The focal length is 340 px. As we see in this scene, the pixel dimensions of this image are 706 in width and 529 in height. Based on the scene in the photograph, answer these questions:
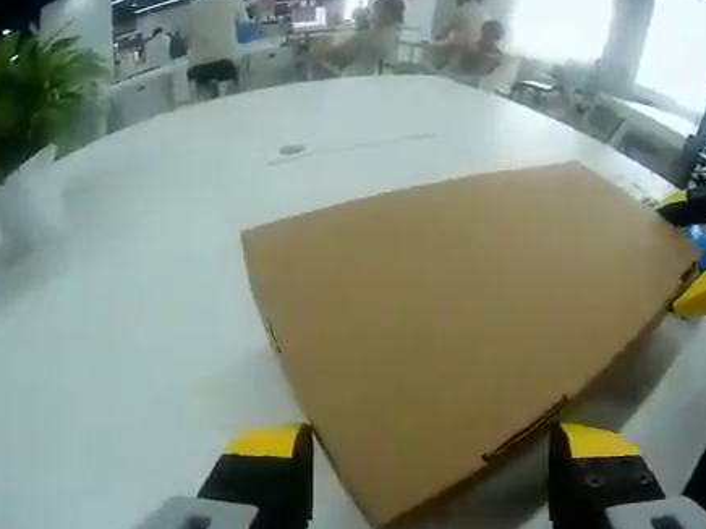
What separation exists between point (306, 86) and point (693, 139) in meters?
1.079

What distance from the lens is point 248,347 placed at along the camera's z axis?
23.6 centimetres

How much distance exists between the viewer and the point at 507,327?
0.411 feet

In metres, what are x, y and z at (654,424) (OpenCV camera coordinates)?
(0.212, 0.118, 0.155)

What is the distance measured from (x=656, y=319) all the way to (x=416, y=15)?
4.074 m

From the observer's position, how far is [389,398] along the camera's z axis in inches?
4.17

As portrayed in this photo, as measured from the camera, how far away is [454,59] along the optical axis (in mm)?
2565

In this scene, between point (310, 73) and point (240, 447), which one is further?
point (310, 73)

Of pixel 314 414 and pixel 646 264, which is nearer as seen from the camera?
pixel 314 414

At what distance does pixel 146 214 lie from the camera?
1.271 ft

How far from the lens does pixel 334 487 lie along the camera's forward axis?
0.160 metres

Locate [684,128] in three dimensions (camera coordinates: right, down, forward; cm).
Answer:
(229.3, -106.7, 144.6)

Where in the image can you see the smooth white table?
(115, 306)

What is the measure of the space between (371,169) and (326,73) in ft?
7.495

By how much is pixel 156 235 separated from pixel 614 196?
0.456m

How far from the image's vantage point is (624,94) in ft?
7.922

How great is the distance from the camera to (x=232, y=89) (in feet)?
7.818

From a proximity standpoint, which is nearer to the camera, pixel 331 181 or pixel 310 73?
pixel 331 181
